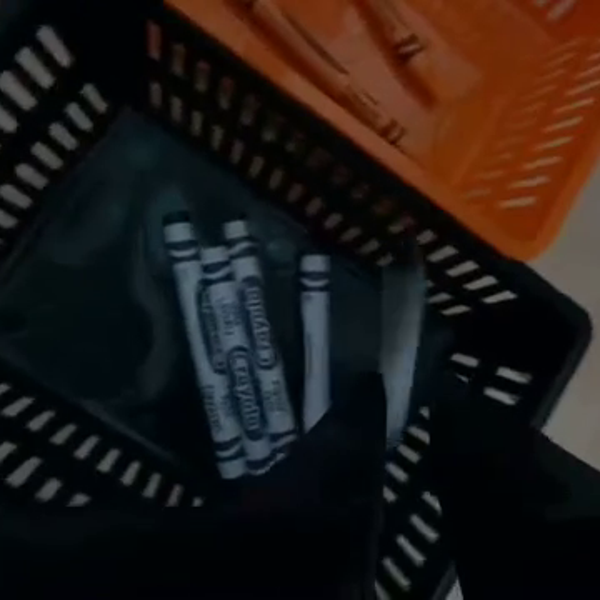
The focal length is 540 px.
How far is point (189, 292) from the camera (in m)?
0.16
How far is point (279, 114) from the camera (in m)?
0.13
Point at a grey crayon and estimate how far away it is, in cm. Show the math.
Position in the image: (180, 247)
Opposite edges: (174, 217), (235, 476)
Size in the image = sqrt((235 - 174)^2 + (476 - 217)^2) = 266 px
True size ≈ 7.8 cm
Distance from the camera = focal length * true size / size in the image = 540 * 7.8 / 266 = 15.8 cm
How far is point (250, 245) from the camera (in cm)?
16.2
